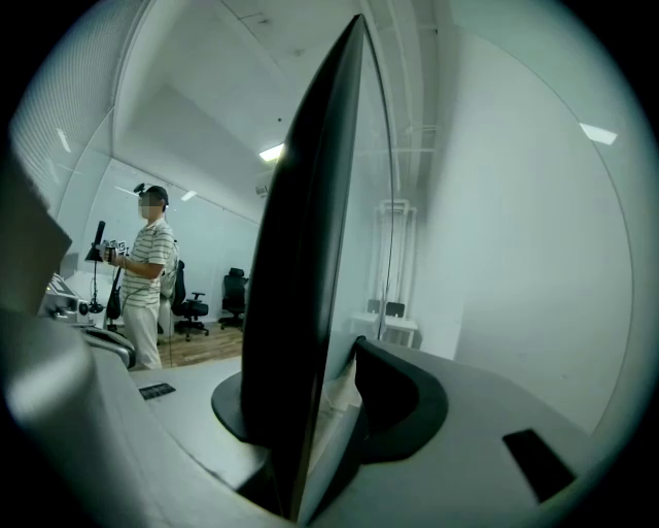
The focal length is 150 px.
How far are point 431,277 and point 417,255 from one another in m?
0.727

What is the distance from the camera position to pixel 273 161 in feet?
10.216

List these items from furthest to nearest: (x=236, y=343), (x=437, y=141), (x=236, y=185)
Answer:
(x=236, y=185) → (x=236, y=343) → (x=437, y=141)

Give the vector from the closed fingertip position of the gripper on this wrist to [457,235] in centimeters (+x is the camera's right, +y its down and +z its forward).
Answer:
(118.0, -29.3, 106.4)

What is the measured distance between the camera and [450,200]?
4.402 ft

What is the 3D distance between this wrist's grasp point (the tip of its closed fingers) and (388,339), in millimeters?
2831

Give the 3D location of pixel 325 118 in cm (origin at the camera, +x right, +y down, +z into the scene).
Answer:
(-0.2, -7.8, 6.6)

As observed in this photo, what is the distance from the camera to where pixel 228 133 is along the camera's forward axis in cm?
243.0

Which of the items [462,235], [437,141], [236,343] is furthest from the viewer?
[236,343]

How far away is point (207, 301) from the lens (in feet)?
8.428

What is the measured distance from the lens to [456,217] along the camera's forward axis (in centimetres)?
119.5

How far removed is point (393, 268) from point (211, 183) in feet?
12.792

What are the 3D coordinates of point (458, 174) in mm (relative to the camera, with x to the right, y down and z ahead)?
(1184, -797, 1062)

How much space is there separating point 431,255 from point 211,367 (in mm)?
3286

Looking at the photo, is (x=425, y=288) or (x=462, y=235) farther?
(x=425, y=288)

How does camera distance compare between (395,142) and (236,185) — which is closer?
(395,142)

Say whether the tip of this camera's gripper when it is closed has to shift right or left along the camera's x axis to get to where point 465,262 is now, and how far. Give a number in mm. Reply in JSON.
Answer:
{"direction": "right", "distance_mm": 1076}

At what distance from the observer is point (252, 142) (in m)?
2.645

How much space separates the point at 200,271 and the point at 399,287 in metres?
3.680

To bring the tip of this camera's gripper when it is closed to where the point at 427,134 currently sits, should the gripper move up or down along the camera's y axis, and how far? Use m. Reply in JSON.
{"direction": "up", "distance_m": 1.886}

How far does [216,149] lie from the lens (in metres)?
2.341

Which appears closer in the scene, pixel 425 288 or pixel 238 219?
pixel 425 288

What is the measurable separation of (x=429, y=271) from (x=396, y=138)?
6.836ft

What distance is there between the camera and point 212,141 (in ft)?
7.242

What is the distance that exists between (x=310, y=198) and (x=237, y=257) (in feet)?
12.444

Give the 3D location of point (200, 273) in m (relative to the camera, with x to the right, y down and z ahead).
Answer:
(-2.458, 0.227, 2.450)

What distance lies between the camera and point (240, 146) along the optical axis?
2799mm
